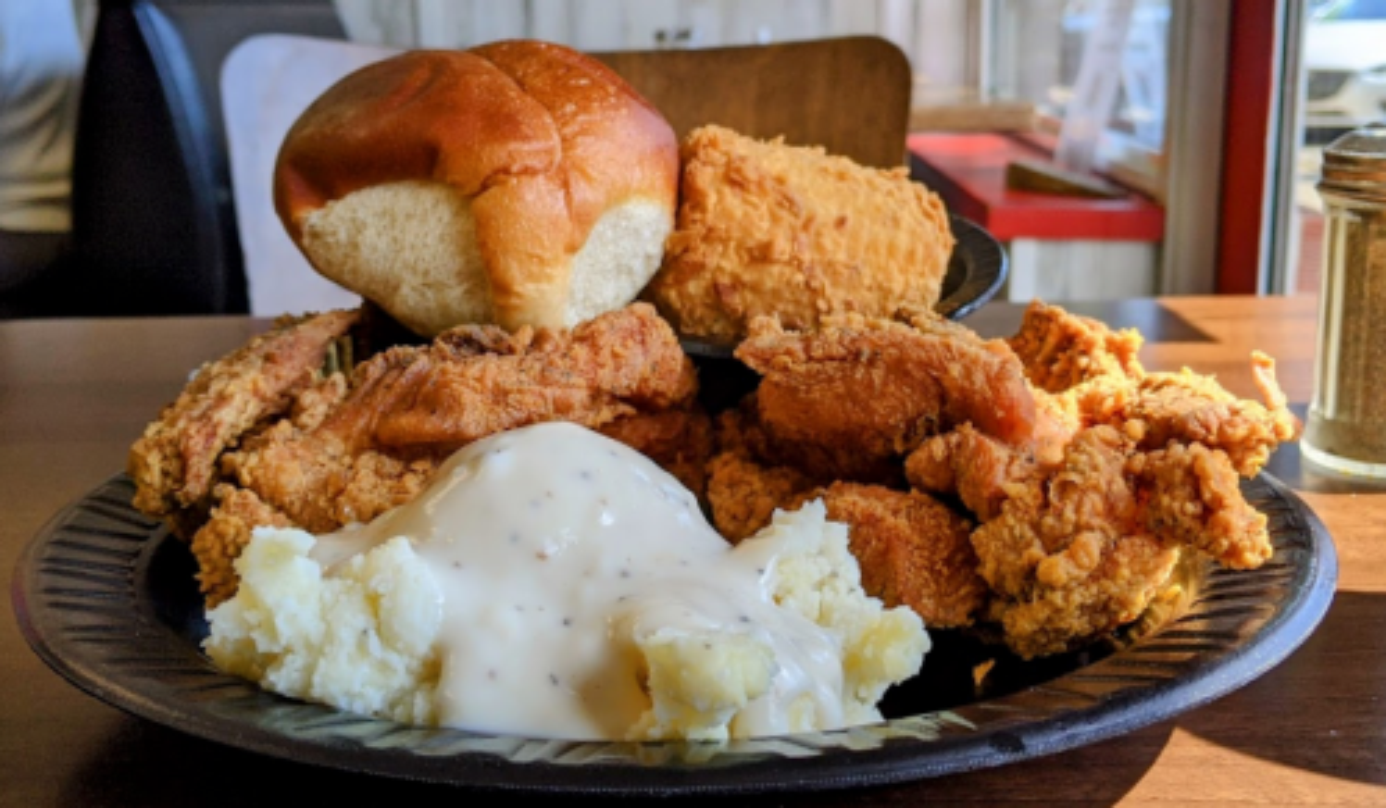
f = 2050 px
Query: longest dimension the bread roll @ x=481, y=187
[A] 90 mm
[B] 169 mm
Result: [A]
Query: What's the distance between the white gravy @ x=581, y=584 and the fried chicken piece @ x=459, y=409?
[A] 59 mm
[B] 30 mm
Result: [A]
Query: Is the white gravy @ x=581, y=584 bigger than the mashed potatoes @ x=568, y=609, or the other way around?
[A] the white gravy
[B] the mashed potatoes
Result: [B]
